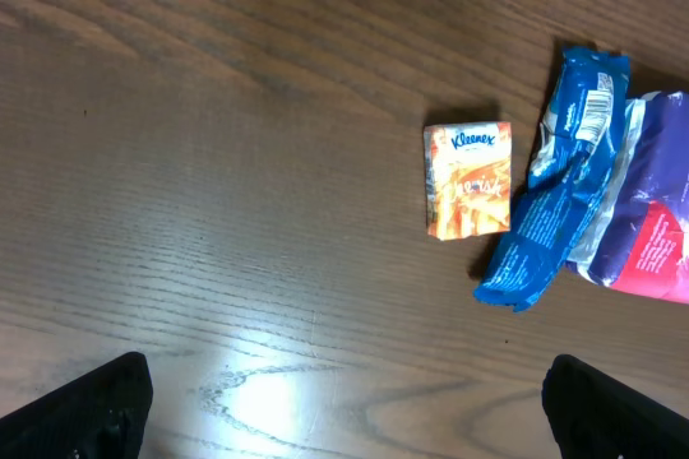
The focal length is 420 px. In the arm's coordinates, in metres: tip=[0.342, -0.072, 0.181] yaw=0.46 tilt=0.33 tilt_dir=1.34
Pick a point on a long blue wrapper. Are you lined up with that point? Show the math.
Long blue wrapper: pixel (585, 119)
Spot straight below the gripper: (282, 224)
Error right in the image ≈ 0.195 m
Error up in the image ≈ 0.071 m
Image right, in the arm's axes = (cos(yaw), sin(yaw)) = (cos(0.46), sin(0.46)) = (0.896, 0.444)
Image up, in the arm's axes = (-sin(yaw), cos(yaw)) = (-0.444, 0.896)
Move = error right × image right + error up × image up = 0.195 × (0.896, 0.444) + 0.071 × (-0.444, 0.896) = (0.143, 0.150) m
New position = tip + move = (0.342, -0.072) + (0.143, 0.150) = (0.485, 0.078) m
Distance to move = √(0.143² + 0.150²) = 0.207 m
Lined up (within 0.02 m)? 0.207 ≥ 0.02, so no
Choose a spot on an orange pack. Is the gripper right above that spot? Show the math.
Orange pack: pixel (467, 148)
Spot straight below the gripper: (282, 224)
Error right in the image ≈ 0.113 m
Error up in the image ≈ 0.051 m
Image right, in the arm's axes = (cos(yaw), sin(yaw)) = (cos(0.46), sin(0.46)) = (0.896, 0.444)
Image up, in the arm's axes = (-sin(yaw), cos(yaw)) = (-0.444, 0.896)
Move = error right × image right + error up × image up = 0.113 × (0.896, 0.444) + 0.051 × (-0.444, 0.896) = (0.079, 0.096) m
New position = tip + move = (0.342, -0.072) + (0.079, 0.096) = (0.421, 0.024) m
Distance to move = √(0.079² + 0.096²) = 0.124 m
Lined up (within 0.02 m)? 0.124 ≥ 0.02, so no
